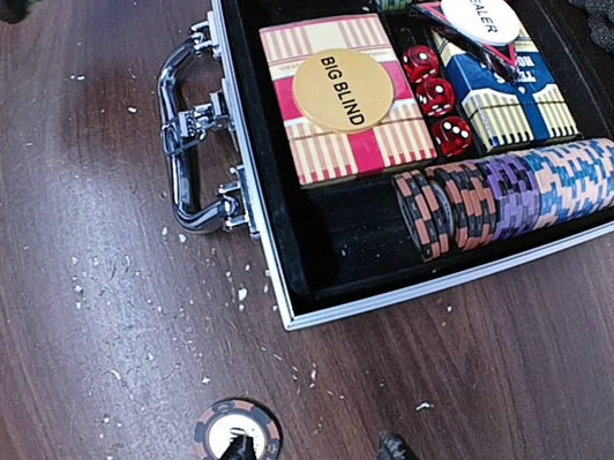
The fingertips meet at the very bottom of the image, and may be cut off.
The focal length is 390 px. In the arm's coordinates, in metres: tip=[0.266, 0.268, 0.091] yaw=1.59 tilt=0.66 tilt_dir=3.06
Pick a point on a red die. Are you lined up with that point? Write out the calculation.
Red die: at (451, 132)
Spot straight below the gripper: (306, 405)
Gap right in the image ≈ 0.072 m
Gap up in the image ≈ 0.126 m
Image right, in the arm's axes = (cos(yaw), sin(yaw)) = (cos(1.59), sin(1.59)) = (-0.019, 1.000)
Image up, in the arm's axes = (-sin(yaw), cos(yaw)) = (-1.000, -0.019)
Move = gap right × image right + gap up × image up = 0.072 × (-0.019, 1.000) + 0.126 × (-1.000, -0.019) = (-0.127, 0.070) m
Target = tip + move = (0.266, 0.268) + (-0.127, 0.070) = (0.139, 0.338) m
Length of the move = √((-0.127)² + 0.070²) = 0.145 m
Lined up (within 0.02 m)? 0.145 ≥ 0.02, so no
